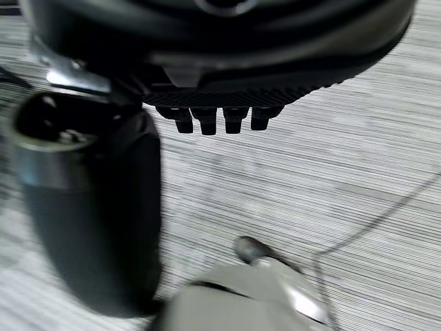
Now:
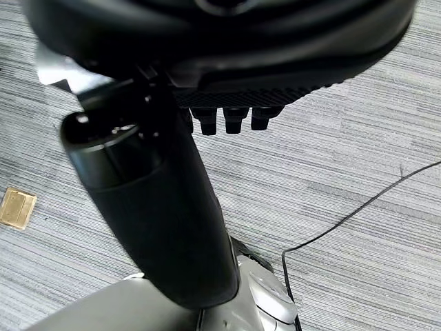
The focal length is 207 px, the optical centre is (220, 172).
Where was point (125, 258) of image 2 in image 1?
hidden
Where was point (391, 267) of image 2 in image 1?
[434, 272]
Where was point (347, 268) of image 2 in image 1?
[386, 273]
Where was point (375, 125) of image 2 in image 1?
[404, 121]
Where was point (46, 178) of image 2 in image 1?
hidden
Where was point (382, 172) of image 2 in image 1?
[415, 170]
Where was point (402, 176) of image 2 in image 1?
[438, 173]
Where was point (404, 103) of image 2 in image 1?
[433, 97]
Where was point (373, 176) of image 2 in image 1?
[406, 174]
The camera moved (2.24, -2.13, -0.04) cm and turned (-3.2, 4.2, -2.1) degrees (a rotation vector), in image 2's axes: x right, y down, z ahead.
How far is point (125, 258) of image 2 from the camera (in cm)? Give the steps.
In image 1: hidden, so can't triangulate
Depth ≈ 60.1 cm
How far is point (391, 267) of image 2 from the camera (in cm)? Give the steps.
In image 1: (434, 272)
Lens distortion: small
Corrected for the turn = (434, 272) rotated by (3.2, -4.2, 2.1) degrees = (397, 259)
Disparity in y = 259 - 267 = -8 px, too small to triangulate
Depth ≈ 54.7 cm
